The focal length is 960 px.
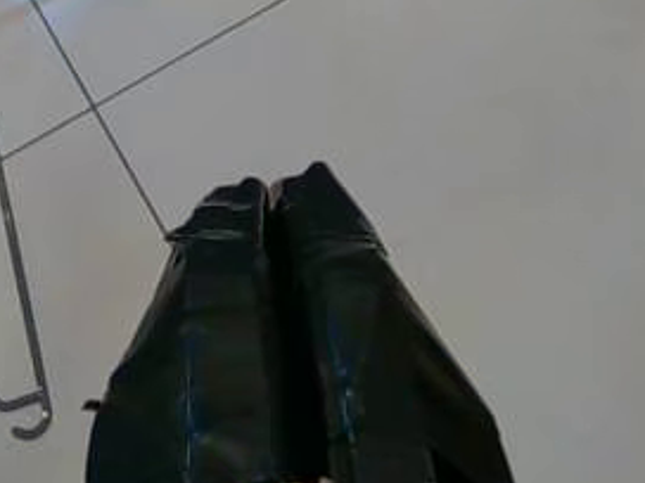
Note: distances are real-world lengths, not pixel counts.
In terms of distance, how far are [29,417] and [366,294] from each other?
766mm

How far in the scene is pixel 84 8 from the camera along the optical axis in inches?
37.56

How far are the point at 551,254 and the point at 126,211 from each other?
36.1 cm

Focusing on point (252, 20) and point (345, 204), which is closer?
point (345, 204)

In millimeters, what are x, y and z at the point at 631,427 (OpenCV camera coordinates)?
(220, 131, 766)

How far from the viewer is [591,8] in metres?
0.908

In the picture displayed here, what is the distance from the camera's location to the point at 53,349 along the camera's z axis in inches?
32.01

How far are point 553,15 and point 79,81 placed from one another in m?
0.454

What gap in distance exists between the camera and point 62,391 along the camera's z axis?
2.616ft

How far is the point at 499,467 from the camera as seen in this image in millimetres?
74

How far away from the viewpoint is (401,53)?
0.903m

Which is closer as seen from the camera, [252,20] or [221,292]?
[221,292]

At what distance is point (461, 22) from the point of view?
912 millimetres

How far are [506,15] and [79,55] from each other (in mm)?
415

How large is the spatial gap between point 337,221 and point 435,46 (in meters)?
0.841

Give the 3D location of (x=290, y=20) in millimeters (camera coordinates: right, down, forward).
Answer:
(-31, -216, 927)

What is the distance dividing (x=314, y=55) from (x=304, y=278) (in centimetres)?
84.7

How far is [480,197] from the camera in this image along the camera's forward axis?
844 mm

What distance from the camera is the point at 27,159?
2.913 feet

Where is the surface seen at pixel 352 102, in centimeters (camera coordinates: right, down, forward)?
(2.6, -12.7, 88.7)
